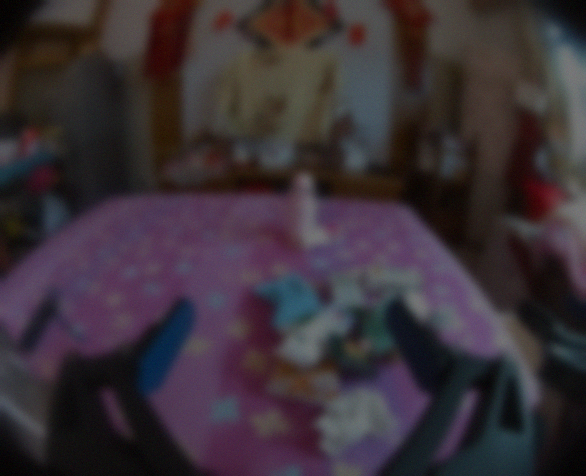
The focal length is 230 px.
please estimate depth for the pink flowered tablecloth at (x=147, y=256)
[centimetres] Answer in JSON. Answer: {"value_cm": 47.4}
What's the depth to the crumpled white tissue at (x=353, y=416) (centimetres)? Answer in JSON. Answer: {"value_cm": 17.5}
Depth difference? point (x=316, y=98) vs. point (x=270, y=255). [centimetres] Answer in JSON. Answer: {"value_cm": 88.5}
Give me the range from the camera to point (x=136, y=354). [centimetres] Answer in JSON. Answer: {"value_cm": 6.0}
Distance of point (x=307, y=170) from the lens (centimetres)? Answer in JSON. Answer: {"value_cm": 156.1}
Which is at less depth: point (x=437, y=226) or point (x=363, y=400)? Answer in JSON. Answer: {"value": "point (x=363, y=400)"}
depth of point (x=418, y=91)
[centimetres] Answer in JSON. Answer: {"value_cm": 137.3}
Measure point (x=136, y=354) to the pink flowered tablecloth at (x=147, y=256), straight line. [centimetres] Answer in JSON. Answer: {"value_cm": 50.8}
